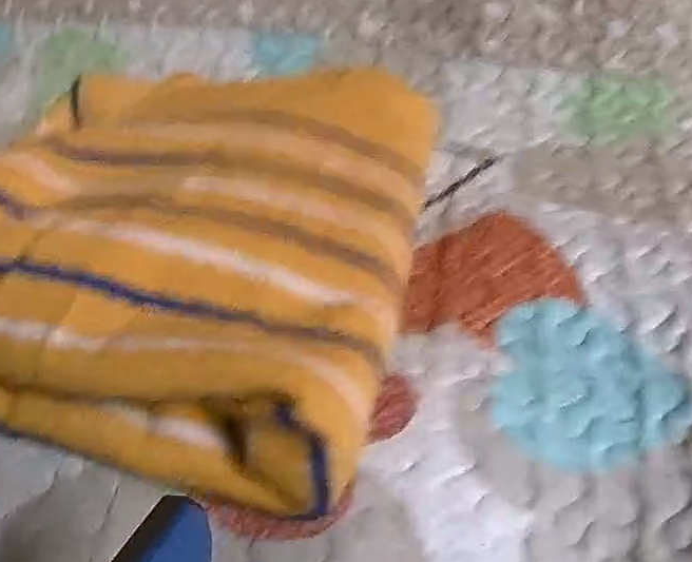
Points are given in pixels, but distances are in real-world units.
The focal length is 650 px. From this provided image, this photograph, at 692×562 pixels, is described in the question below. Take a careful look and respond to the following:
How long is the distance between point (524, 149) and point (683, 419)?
23.3 centimetres

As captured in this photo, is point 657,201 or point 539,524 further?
point 657,201

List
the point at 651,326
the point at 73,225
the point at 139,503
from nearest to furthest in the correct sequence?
1. the point at 139,503
2. the point at 73,225
3. the point at 651,326

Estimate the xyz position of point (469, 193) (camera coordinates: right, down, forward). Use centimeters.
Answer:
(7.1, -5.1, 37.3)

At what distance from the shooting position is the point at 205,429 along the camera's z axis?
0.603ft

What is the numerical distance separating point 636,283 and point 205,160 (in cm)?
20.3

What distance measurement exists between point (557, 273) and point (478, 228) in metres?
0.05

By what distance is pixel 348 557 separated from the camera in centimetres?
18.1

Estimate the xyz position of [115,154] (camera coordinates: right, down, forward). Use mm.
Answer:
(-98, -52, 257)

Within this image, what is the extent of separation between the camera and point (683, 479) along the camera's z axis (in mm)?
216

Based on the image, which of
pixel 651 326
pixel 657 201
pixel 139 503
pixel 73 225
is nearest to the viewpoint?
pixel 139 503

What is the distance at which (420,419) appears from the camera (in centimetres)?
22.4

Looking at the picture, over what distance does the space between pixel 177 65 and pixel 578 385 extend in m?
0.37

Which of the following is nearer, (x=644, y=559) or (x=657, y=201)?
(x=644, y=559)

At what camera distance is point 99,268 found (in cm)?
20.1

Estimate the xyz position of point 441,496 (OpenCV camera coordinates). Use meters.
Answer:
(0.029, 0.069, 0.200)

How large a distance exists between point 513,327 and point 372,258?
8.2 centimetres

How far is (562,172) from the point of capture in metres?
0.39

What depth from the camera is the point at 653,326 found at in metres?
0.27

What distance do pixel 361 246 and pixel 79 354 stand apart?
10.3cm

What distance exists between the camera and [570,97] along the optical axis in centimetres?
43.2

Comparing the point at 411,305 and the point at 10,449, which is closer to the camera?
the point at 10,449

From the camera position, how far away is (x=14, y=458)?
0.19 meters
